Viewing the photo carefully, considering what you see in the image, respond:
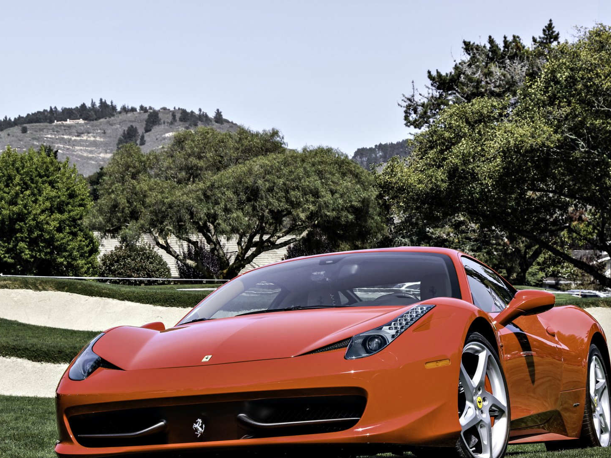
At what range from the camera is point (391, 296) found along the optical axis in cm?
508

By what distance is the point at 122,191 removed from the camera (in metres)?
48.1

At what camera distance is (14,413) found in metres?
11.8

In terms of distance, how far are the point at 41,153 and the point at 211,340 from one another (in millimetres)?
59139

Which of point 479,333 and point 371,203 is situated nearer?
point 479,333

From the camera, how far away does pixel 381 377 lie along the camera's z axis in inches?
162

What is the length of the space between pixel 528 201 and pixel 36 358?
947 inches

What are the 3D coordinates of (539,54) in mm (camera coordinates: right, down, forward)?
(12861, -9618, 46957)

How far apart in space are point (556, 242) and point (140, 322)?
26848mm

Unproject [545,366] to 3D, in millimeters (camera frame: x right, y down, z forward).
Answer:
(1591, 913, 5633)

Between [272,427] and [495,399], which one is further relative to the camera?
[495,399]

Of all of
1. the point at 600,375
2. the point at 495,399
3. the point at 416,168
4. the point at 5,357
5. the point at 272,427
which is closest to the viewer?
the point at 272,427

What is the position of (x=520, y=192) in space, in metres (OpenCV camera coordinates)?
(8.77, -1.50, 34.67)

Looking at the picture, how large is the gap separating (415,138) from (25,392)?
29.6 metres

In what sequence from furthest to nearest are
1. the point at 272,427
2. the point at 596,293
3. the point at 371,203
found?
the point at 371,203 > the point at 596,293 > the point at 272,427

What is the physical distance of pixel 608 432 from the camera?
6676mm

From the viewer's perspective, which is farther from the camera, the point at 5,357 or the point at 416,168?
the point at 416,168

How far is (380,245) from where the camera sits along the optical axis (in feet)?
185

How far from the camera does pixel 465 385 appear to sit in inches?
179

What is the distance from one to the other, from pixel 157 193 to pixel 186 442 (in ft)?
138

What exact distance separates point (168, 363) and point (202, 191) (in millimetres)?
40919

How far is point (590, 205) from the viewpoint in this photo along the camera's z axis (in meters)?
35.0

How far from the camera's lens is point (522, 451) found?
255 inches
